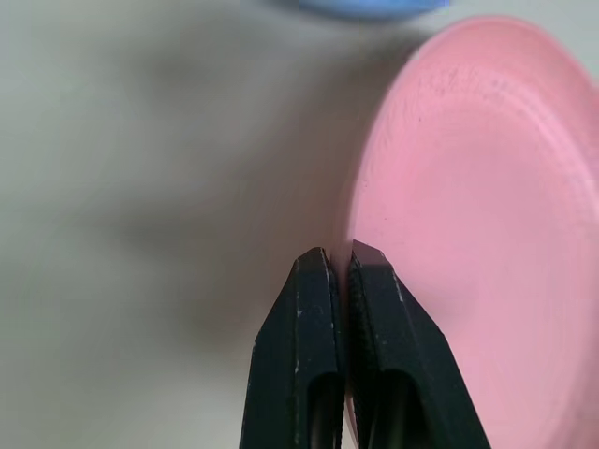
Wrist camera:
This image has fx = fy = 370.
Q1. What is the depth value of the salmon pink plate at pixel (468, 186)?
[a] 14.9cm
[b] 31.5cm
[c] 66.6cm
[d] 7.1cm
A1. [a] 14.9cm

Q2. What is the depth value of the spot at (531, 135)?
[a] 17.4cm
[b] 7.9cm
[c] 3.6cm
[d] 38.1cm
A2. [a] 17.4cm

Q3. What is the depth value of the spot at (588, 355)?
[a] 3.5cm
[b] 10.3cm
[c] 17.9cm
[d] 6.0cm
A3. [c] 17.9cm

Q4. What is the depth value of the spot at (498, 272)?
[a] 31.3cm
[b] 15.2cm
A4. [b] 15.2cm

